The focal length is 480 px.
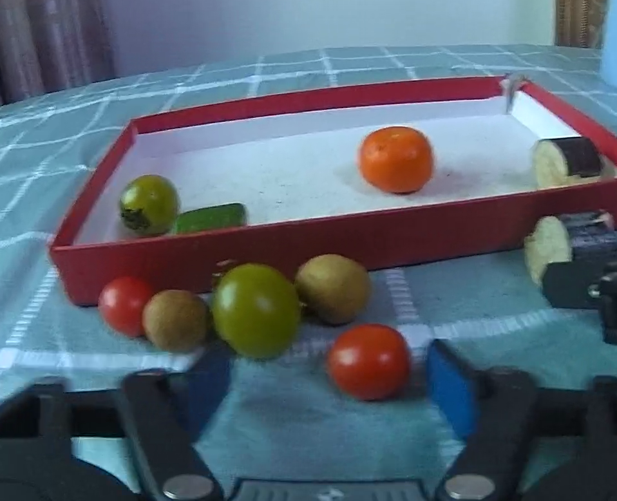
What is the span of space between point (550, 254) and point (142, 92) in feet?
1.663

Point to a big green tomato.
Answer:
(255, 320)

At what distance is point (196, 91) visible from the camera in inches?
20.70

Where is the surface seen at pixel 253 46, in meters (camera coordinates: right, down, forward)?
(-0.152, -0.543, 1.200)

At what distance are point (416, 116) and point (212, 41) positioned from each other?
1.025 metres

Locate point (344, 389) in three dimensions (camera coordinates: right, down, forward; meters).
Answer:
(0.012, 0.046, 0.155)

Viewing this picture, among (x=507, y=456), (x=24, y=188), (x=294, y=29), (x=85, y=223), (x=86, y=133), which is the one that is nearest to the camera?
(x=507, y=456)

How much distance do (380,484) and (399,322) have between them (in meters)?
0.130

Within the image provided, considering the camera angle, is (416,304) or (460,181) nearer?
(416,304)

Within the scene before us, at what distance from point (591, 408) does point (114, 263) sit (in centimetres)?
18.7

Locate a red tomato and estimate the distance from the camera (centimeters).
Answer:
(126, 302), 18.7 centimeters

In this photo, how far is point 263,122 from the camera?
1.183ft

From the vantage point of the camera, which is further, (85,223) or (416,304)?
(85,223)

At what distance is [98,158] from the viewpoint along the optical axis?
14.90 inches

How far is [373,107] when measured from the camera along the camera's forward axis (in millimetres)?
364

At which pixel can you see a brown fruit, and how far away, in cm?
(175, 320), 17.6 cm

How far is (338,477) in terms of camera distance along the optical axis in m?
0.131

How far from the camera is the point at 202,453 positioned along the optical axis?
0.465 feet

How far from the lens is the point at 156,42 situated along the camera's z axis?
1241 mm

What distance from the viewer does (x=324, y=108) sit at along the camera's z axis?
0.362 m
